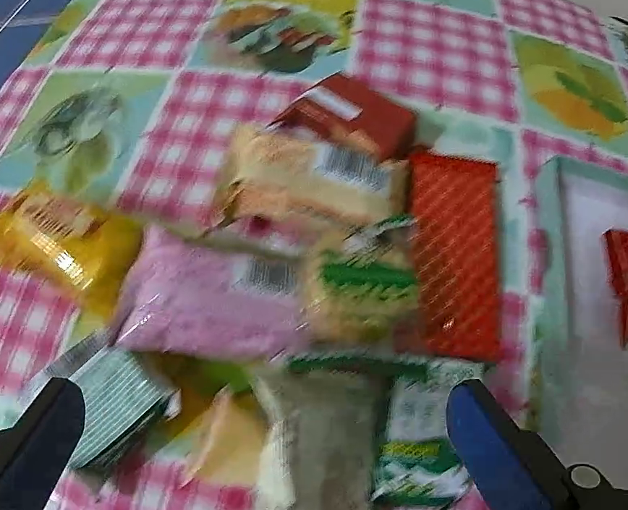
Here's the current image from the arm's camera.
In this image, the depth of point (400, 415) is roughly 17.9 cm.
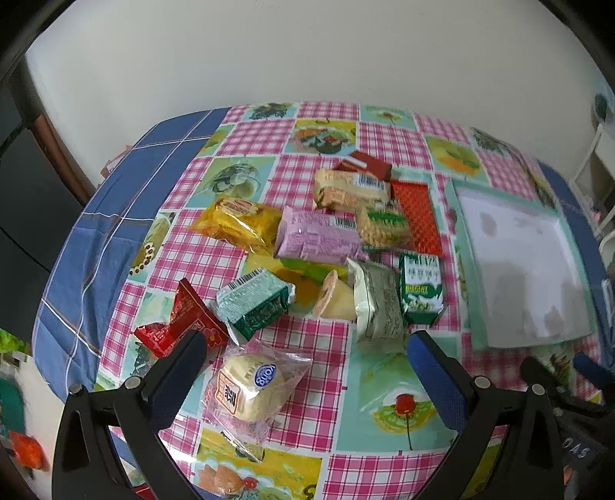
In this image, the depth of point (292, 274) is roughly 24.7 cm.
